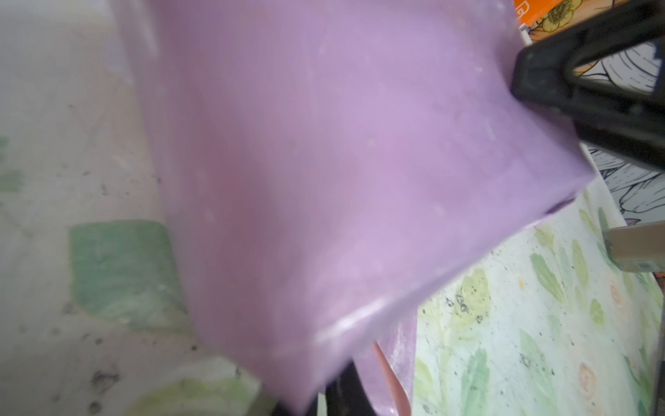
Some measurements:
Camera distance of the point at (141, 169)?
~88 millimeters
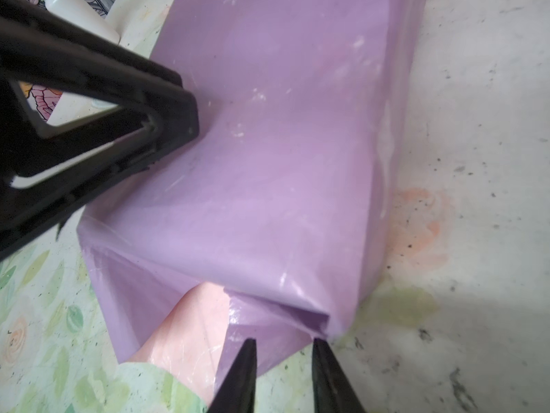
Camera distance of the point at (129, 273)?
~129 millimeters
